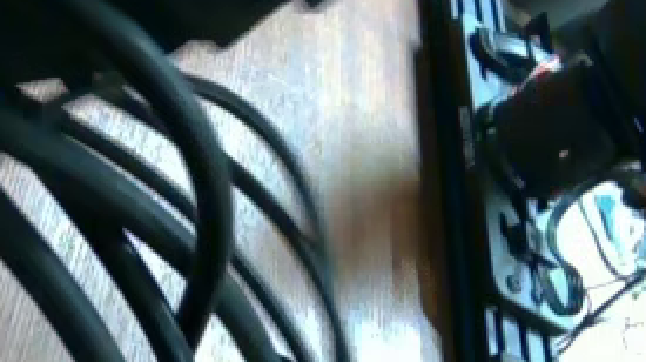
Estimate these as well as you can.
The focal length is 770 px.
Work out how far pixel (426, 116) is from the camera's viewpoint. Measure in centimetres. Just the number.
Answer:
47.0
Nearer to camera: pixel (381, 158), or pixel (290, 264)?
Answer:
pixel (290, 264)
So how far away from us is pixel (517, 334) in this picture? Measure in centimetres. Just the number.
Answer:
39.7
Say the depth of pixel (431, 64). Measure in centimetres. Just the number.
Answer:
49.8
